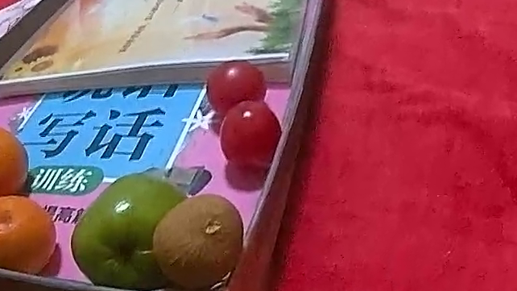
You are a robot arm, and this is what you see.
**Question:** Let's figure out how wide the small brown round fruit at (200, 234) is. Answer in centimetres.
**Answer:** 2.5 centimetres

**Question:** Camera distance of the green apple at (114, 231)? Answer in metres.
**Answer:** 0.154 metres

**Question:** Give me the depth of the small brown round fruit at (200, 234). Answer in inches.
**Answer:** 5.2 inches

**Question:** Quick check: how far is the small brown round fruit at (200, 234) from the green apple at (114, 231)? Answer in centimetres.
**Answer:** 3.4 centimetres

